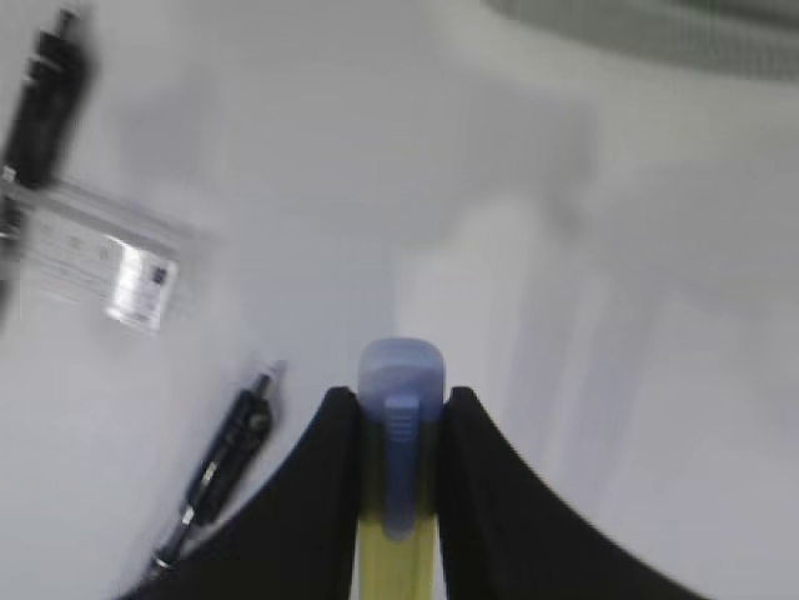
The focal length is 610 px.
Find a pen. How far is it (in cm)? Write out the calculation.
Pixel: (216, 479)
Opposite edges: (199, 466), (237, 486)
Size in pixels = √((237 - 199)² + (486 - 466)²) = 43 px
Real size ≈ 1.5 cm
Depth = focal length · real size / size in pixels = 610 · 1.5 / 43 = 21.3 cm
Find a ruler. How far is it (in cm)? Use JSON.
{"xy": [100, 260], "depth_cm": 21.0}
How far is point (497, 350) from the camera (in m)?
0.22
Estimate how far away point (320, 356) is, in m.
0.22
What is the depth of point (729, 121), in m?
0.21
